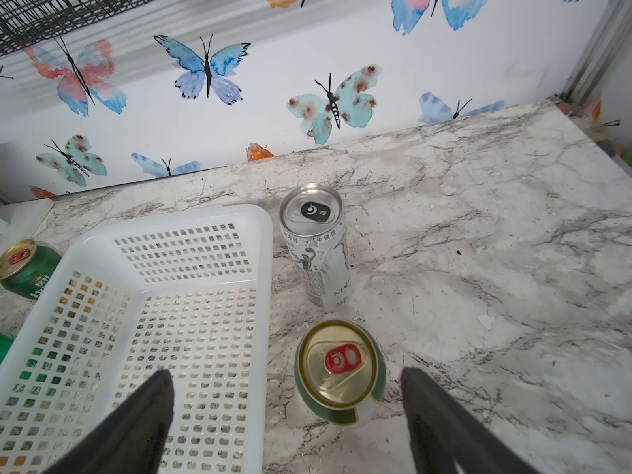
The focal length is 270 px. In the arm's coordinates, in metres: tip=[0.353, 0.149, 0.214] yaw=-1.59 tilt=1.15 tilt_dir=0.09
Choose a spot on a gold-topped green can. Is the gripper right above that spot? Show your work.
Gold-topped green can: at (340, 369)
Spot straight below the gripper: (332, 434)
Gap right in the image ~ 0.018 m
Gap up in the image ~ 0.026 m
Image right, in the arm's axes = (cos(yaw), sin(yaw)) = (cos(-1.59), sin(-1.59)) = (-0.019, -1.000)
Image up, in the arm's axes = (-sin(yaw), cos(yaw)) = (1.000, -0.019)
Move = gap right * image right + gap up * image up = 0.018 * (-0.019, -1.000) + 0.026 * (1.000, -0.019) = (0.026, -0.018) m
New position = tip + move = (0.353, 0.149) + (0.026, -0.018) = (0.379, 0.131) m
Length of the move = sqrt(0.026**2 + (-0.018)**2) = 0.032 m
Lined up (within 0.02 m)? 0.032 >= 0.02, so no
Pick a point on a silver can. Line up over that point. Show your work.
Silver can: at (311, 211)
Spot straight below the gripper: (332, 434)
Gap right in the image ~ 0.011 m (as if seen from straight overhead; perspective puts the point's pixel left of the landing spot)
Gap up in the image ~ 0.131 m
Image right, in the arm's axes = (cos(yaw), sin(yaw)) = (cos(-1.59), sin(-1.59)) = (-0.019, -1.000)
Image up, in the arm's axes = (-sin(yaw), cos(yaw)) = (1.000, -0.019)
Move = gap right * image right + gap up * image up = 0.011 * (-0.019, -1.000) + 0.131 * (1.000, -0.019) = (0.131, -0.013) m
New position = tip + move = (0.353, 0.149) + (0.131, -0.013) = (0.484, 0.136) m
Length of the move = sqrt(0.131**2 + (-0.013)**2) = 0.132 m
Lined up to begin with (within 0.02 m)? 0.132 >= 0.02, so no
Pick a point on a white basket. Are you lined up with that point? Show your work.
White basket: at (156, 297)
Spot straight below the gripper: (332, 434)
Gap right in the image ~ -0.231 m
Gap up in the image ~ 0.153 m
Image right, in the arm's axes = (cos(yaw), sin(yaw)) = (cos(-1.59), sin(-1.59)) = (-0.019, -1.000)
Image up, in the arm's axes = (-sin(yaw), cos(yaw)) = (1.000, -0.019)
Move = gap right * image right + gap up * image up = -0.231 * (-0.019, -1.000) + 0.153 * (1.000, -0.019) = (0.157, 0.228) m
New position = tip + move = (0.353, 0.149) + (0.157, 0.228) = (0.510, 0.377) m
Length of the move = sqrt(0.157**2 + 0.228**2) = 0.277 m
Lined up (within 0.02 m)? 0.277 >= 0.02, so no
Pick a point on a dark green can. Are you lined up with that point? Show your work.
Dark green can: at (24, 267)
Spot straight below the gripper: (332, 434)
Gap right in the image ~ -0.336 m
Gap up in the image ~ 0.148 m
Image right, in the arm's axes = (cos(yaw), sin(yaw)) = (cos(-1.59), sin(-1.59)) = (-0.019, -1.000)
Image up, in the arm's axes = (-sin(yaw), cos(yaw)) = (1.000, -0.019)
Move = gap right * image right + gap up * image up = -0.336 * (-0.019, -1.000) + 0.148 * (1.000, -0.019) = (0.154, 0.333) m
New position = tip + move = (0.353, 0.149) + (0.154, 0.333) = (0.507, 0.482) m
Length of the move = sqrt(0.154**2 + 0.333**2) = 0.367 m
Lined up (within 0.02 m)? 0.367 >= 0.02, so no
